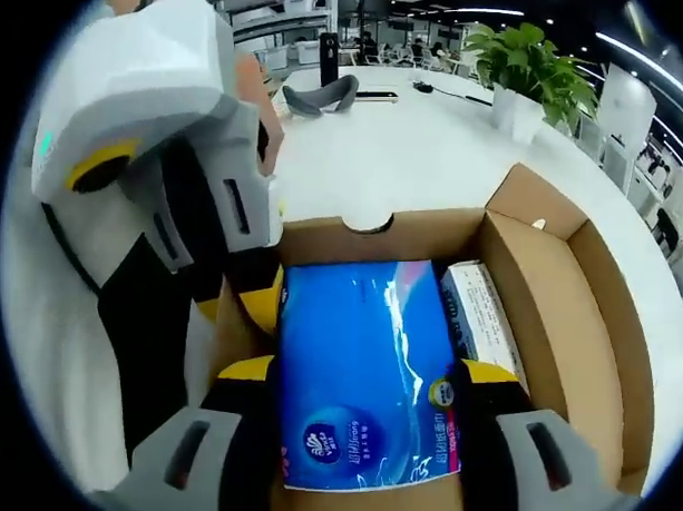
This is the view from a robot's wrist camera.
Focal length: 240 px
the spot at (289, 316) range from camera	12.5 cm
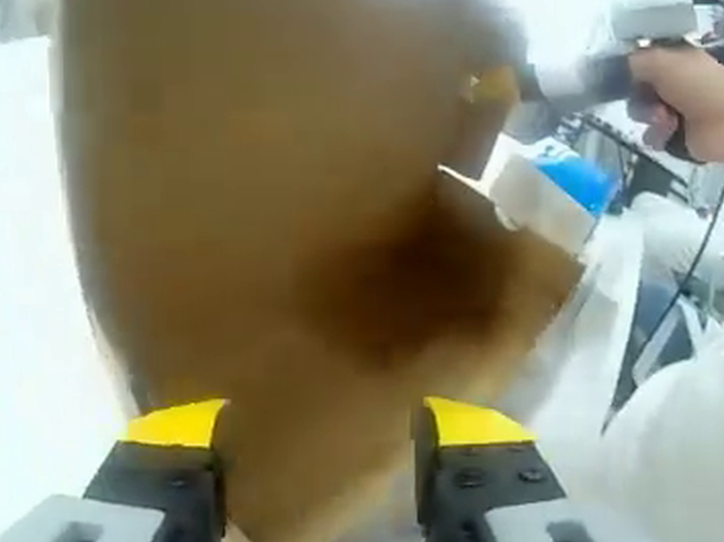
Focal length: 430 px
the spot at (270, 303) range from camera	26.4 cm
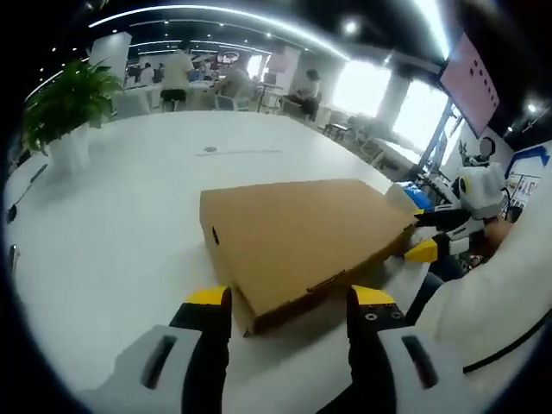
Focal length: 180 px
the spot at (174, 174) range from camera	35.1 cm
